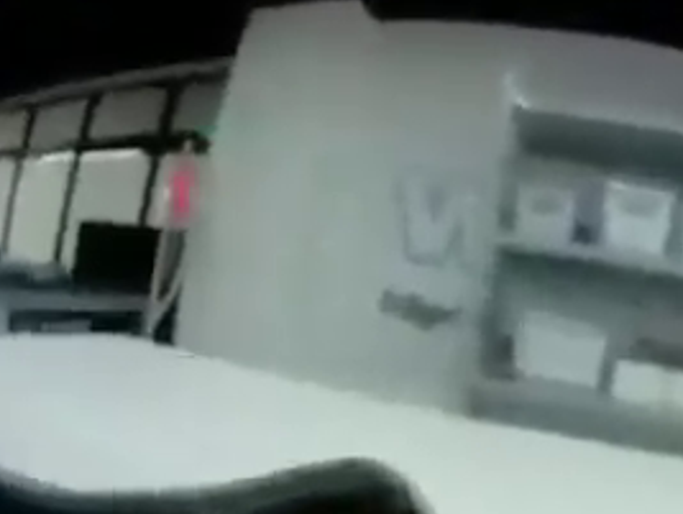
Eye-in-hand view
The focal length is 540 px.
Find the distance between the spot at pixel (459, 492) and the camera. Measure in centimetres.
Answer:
The depth is 49.8 cm.
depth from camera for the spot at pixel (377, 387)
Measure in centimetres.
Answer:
Around 269.2 cm.
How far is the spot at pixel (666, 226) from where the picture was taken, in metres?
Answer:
Its depth is about 1.728 m.
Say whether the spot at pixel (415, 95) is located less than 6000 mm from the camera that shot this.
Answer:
Yes.
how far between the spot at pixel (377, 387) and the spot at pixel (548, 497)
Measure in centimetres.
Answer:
Straight line: 222.8 cm.
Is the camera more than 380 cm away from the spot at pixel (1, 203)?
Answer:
Yes.
